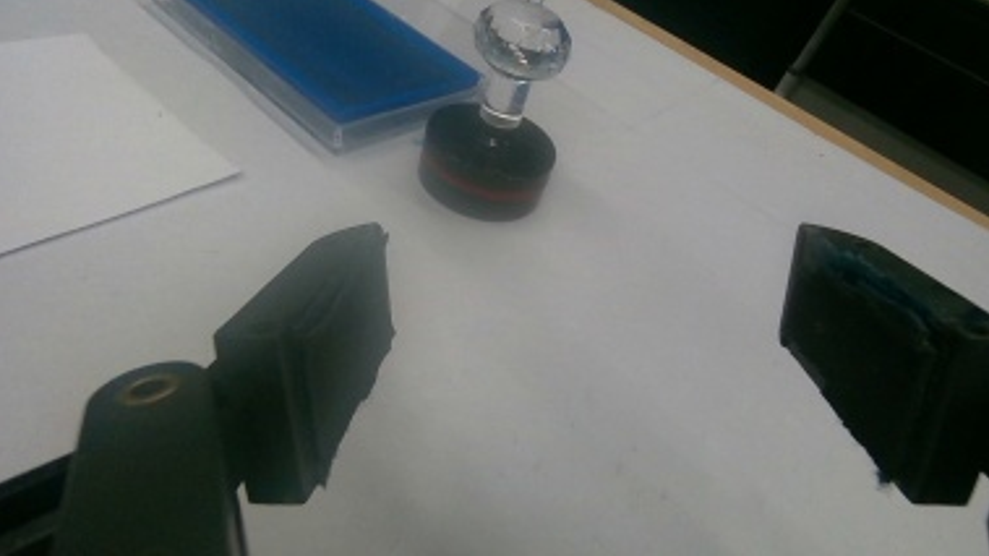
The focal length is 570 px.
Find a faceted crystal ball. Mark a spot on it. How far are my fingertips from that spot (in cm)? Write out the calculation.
Where the fingertips would meet: at (586, 275), depth ≈ 11.2 cm
Faceted crystal ball: at (520, 37), depth ≈ 18.6 cm
Forward = object depth − fingertip depth = 18.6 − 11.2 = 7.4 cm
Right of the fingertips ≈ -1.6 cm
Down from the fingertips ≈ -7.3 cm
Total distance = √(forward² + right² + down²) = √(7.4² + (-1.6)² + (-7.3)²) = 10.5 cm
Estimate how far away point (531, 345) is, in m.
0.183
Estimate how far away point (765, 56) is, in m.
1.693
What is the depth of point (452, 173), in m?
0.211
